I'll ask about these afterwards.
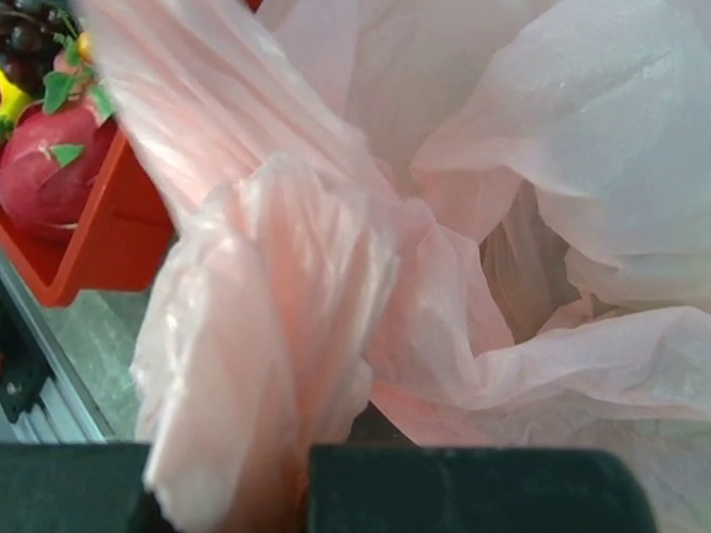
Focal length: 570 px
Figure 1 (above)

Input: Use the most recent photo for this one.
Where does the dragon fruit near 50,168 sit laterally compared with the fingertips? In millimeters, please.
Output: That's 181 mm to the left.
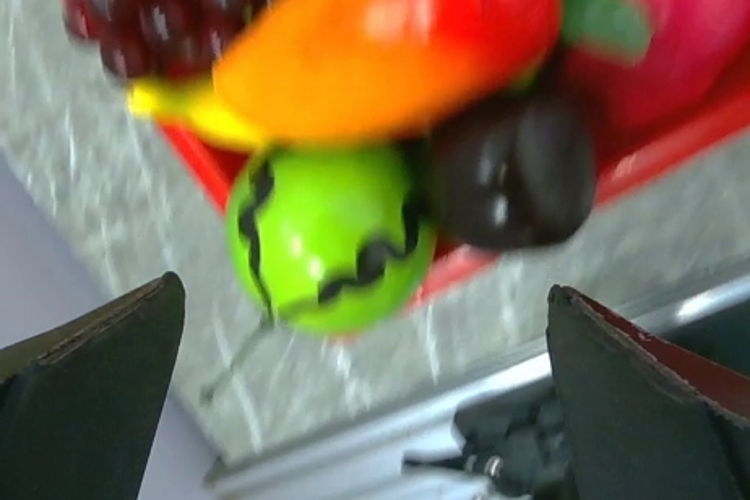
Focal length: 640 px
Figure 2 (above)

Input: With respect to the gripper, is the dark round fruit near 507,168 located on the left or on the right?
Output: The answer is right.
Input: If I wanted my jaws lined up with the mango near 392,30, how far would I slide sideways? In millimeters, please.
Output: About 6 mm to the right.
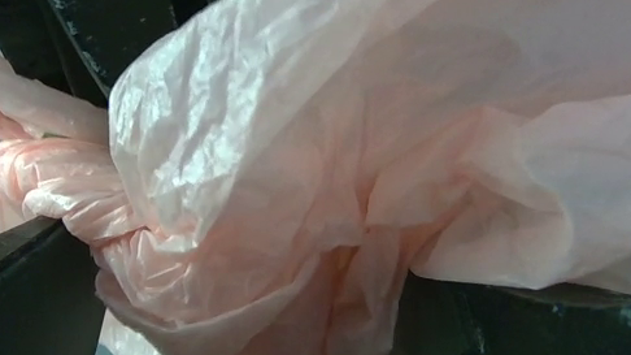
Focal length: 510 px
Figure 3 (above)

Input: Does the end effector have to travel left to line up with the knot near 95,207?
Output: Yes
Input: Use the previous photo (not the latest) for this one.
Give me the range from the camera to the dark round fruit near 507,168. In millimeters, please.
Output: That's 209 mm.
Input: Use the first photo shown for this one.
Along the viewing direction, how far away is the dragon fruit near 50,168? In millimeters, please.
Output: 374 mm, roughly.
